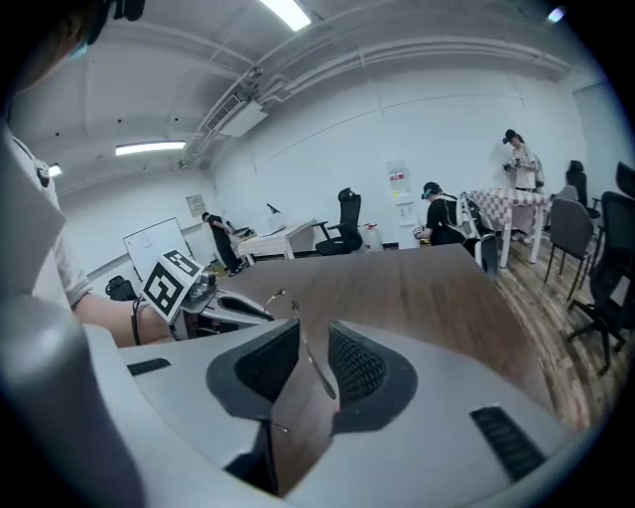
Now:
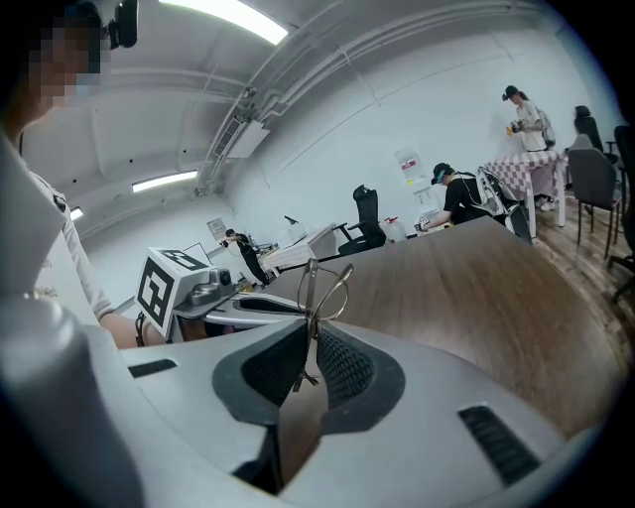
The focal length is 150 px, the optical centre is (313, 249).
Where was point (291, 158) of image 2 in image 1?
[284, 146]
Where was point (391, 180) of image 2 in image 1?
[377, 188]
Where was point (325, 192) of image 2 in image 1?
[312, 188]
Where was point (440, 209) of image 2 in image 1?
[420, 225]
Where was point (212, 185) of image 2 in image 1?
[198, 159]
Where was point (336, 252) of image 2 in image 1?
[313, 248]
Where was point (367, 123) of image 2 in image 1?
[366, 128]
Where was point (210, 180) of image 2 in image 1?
[197, 153]
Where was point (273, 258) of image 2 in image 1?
[249, 245]
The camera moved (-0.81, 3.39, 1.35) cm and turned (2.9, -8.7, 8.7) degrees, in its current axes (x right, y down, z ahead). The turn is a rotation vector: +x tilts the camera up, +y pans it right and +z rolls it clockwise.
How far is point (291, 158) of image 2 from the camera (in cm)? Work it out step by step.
Match in image 1: (284, 146)
Lens distortion: too large to triangulate
Depth by eye ≈ 246.7 cm
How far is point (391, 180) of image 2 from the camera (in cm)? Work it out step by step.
Match in image 1: (377, 188)
Lens distortion: too large to triangulate
Depth by eye ≈ 183.6 cm
